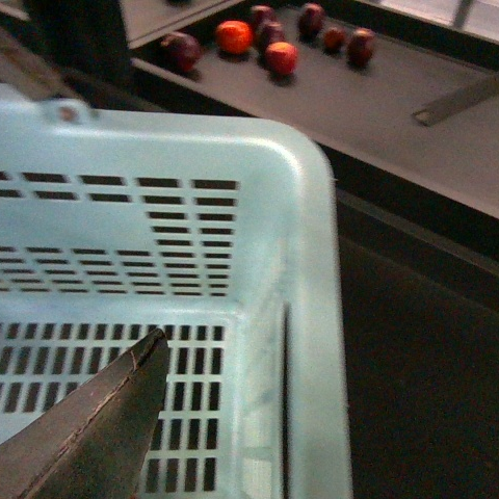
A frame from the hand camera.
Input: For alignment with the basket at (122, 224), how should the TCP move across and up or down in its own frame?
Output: left 12.2 centimetres, then down 4.3 centimetres
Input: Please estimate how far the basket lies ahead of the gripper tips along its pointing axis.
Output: roughly 15.7 centimetres
